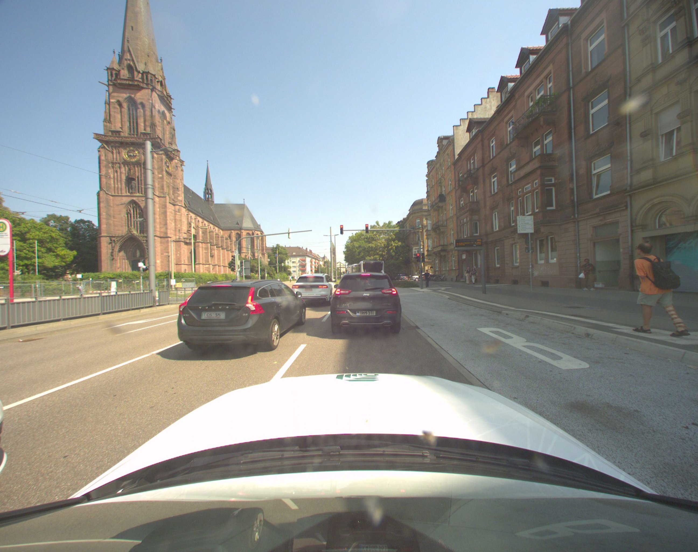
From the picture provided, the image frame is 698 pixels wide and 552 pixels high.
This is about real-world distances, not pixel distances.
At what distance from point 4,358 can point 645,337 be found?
12.9 metres

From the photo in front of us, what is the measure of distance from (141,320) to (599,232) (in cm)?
2337

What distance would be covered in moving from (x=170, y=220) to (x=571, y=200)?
248ft

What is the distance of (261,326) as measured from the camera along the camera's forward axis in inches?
195

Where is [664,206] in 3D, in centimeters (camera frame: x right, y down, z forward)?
(1376, -297, 1157)

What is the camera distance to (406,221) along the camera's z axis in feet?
236

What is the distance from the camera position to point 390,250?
73588 millimetres

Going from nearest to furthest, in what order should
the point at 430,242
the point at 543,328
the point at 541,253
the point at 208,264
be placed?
the point at 543,328 → the point at 541,253 → the point at 430,242 → the point at 208,264

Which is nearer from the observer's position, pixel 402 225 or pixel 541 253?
pixel 541 253

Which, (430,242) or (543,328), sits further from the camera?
(430,242)

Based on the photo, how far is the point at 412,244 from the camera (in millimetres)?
61404

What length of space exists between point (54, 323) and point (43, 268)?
63460mm

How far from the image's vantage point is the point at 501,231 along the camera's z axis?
79.6 ft

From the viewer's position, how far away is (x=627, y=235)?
13.0 m

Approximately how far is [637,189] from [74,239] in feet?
326

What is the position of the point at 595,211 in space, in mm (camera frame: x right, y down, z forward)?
(13474, -3476, 14542)

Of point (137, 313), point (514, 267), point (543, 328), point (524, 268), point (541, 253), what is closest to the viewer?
point (543, 328)

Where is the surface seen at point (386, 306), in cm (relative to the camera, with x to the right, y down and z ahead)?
(77, 75, 631)

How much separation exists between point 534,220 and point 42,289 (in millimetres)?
55114

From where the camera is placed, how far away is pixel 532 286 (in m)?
18.9

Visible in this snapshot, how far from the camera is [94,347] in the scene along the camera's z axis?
6286 mm

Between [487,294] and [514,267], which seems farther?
[514,267]

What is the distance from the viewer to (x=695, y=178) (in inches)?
405
